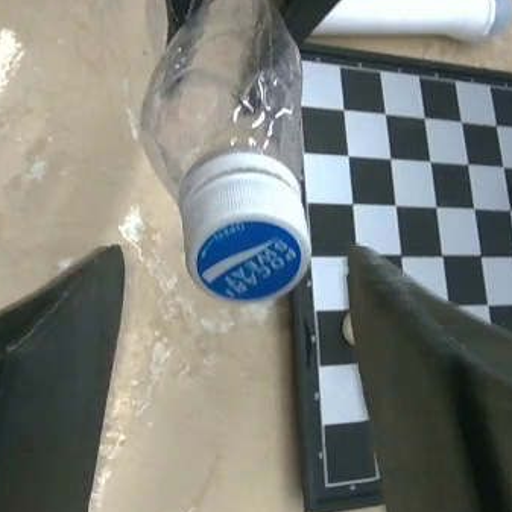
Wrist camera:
[request] lateral offset of the white cap at pixel (243, 216) from the end effector's fingertips.
[reply] right: 0.2 cm
[request] With respect to the gripper, is the chessboard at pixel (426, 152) located on the left or on the right?
[reply] right
[request] I need to line up with the bottle at pixel (219, 117). How far sideways?
[reply] left: 0.4 cm
[request] if the hand moves 1.6 cm straight ahead, does it still fall short of the bottle at pixel (219, 117)
[reply] yes
[request] What's the remaining forward stroke to the chessboard?
[reply] approx. 22.9 cm
